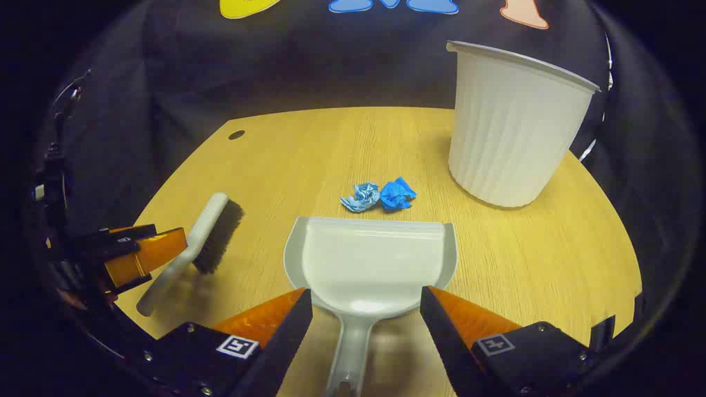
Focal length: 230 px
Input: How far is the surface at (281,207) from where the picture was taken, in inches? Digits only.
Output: 14.1
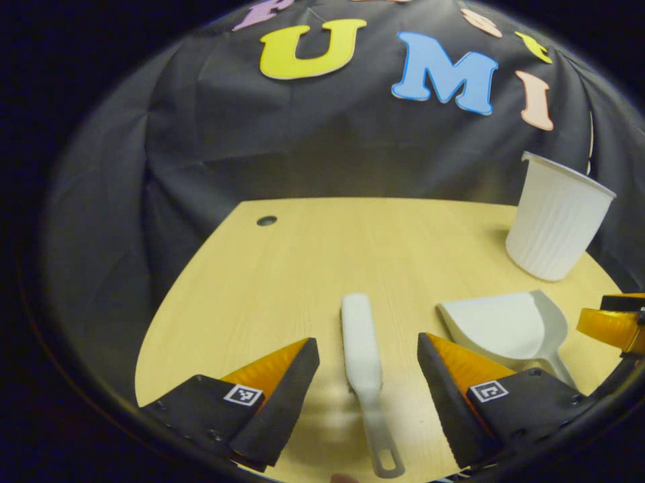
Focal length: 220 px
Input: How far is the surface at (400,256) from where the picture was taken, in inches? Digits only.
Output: 16.9
